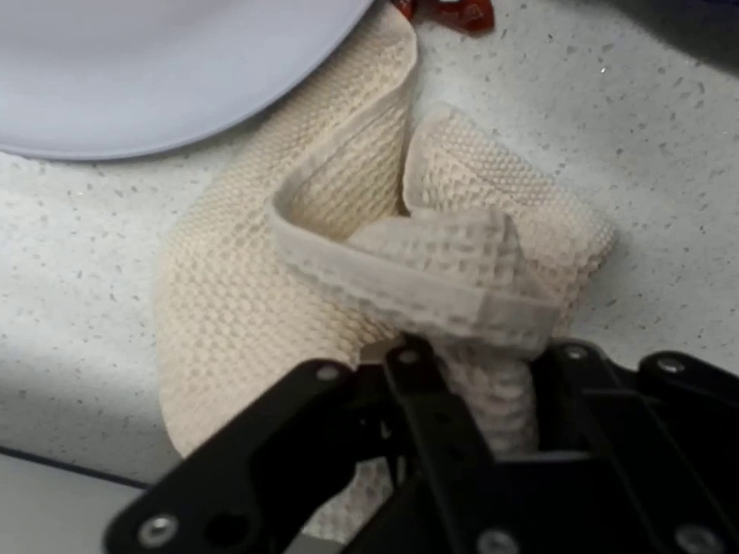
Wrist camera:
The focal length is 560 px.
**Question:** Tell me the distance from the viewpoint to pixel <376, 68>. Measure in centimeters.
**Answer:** The depth is 20.2 centimeters.

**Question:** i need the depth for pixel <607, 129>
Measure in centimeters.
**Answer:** It's roughly 21.8 centimeters from the lens.

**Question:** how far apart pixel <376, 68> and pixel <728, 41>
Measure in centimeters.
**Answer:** I get 12.5 centimeters.

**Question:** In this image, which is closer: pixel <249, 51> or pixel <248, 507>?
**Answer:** Pretty sure it's pixel <248, 507>.

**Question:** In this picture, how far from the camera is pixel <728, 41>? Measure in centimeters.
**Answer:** Somewhere near 20.1 centimeters.

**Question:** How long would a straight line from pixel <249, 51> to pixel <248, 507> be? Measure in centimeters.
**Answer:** Looks like 15.7 centimeters.

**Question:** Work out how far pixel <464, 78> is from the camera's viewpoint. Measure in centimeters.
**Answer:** It's roughly 20.7 centimeters from the lens.

